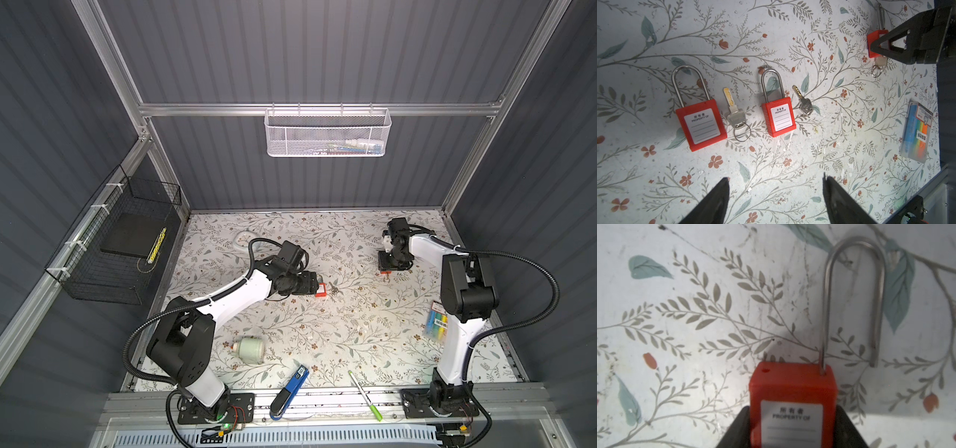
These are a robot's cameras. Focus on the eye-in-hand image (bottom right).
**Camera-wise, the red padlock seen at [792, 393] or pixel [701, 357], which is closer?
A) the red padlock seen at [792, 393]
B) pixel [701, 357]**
A

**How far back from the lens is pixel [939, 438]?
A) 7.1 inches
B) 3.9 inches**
B

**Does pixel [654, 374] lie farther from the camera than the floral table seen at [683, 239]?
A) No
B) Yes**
B

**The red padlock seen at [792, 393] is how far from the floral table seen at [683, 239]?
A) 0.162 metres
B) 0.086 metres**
B

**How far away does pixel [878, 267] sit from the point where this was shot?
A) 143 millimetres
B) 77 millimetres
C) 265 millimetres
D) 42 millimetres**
B

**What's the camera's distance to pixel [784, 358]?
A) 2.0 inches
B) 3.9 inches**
B

